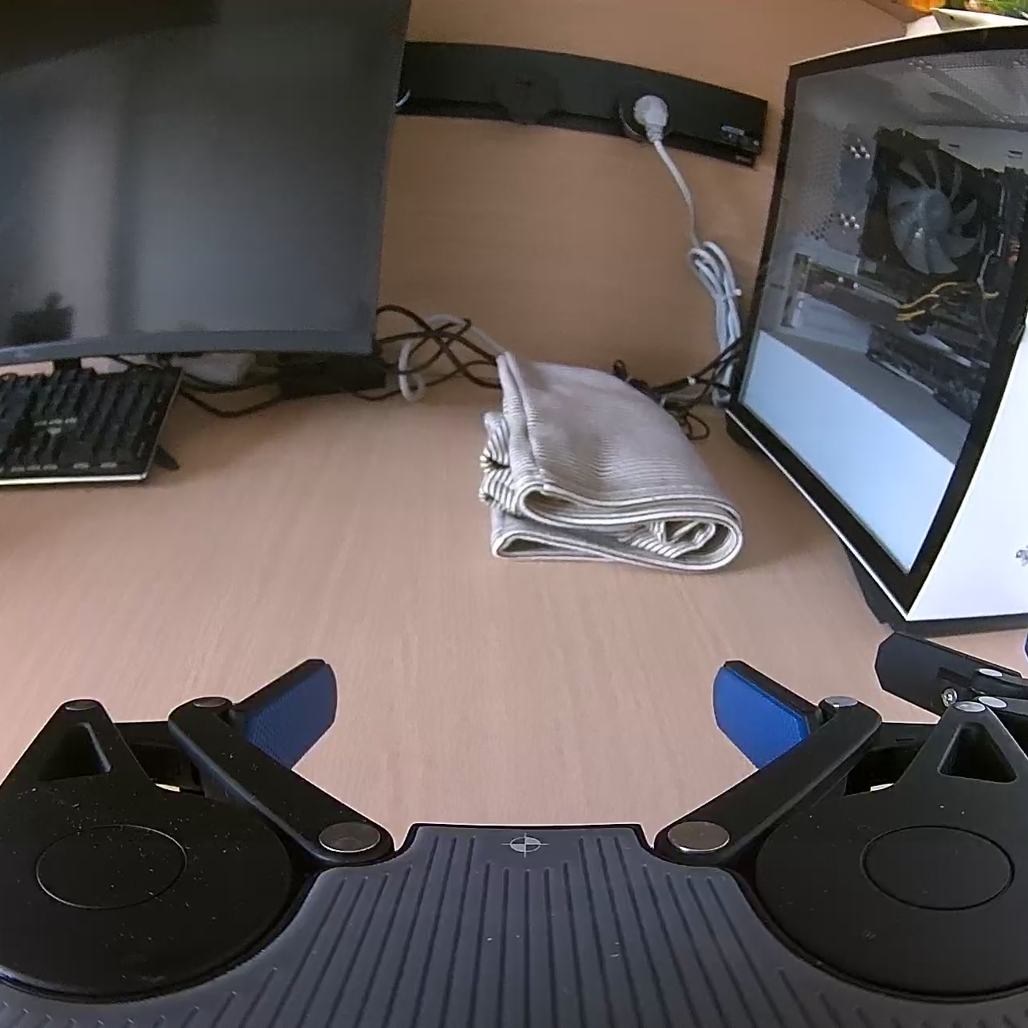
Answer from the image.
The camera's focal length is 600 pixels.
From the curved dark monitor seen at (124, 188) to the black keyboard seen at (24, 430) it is 8.8 in.
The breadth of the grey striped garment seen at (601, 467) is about 6.2 in.
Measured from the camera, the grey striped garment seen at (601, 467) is 15.2 in away.
